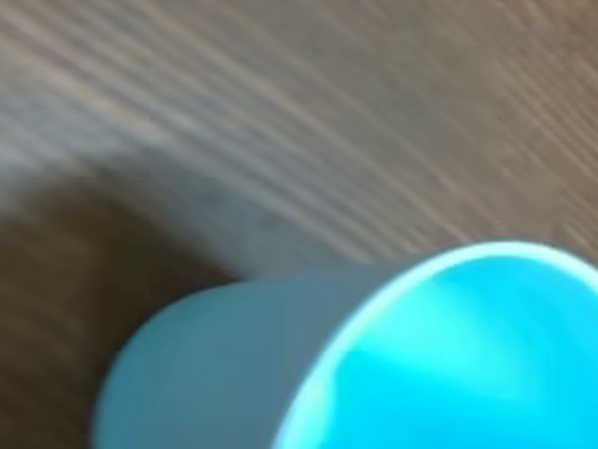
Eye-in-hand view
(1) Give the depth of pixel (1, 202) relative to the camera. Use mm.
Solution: Maybe 164 millimeters.
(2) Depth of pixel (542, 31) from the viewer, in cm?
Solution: Depth: 23.4 centimeters.
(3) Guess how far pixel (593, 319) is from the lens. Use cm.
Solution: Depth: 12.6 centimeters.
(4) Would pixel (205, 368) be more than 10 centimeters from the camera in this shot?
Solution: Yes.
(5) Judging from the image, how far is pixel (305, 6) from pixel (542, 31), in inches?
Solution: I'd say 2.8 inches.
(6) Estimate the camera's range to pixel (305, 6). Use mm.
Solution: Around 197 millimeters.
